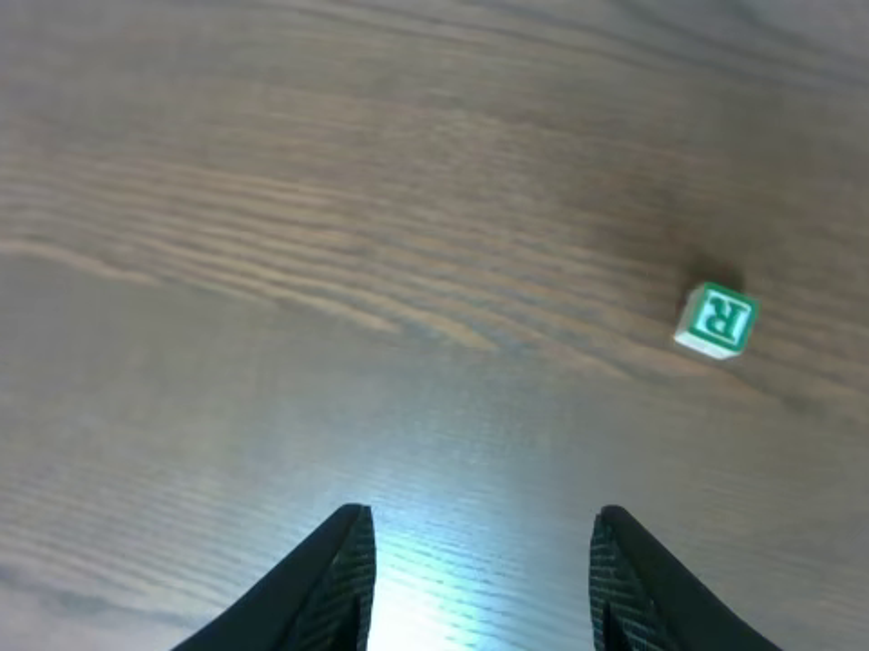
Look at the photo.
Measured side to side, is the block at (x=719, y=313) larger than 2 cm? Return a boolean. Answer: True
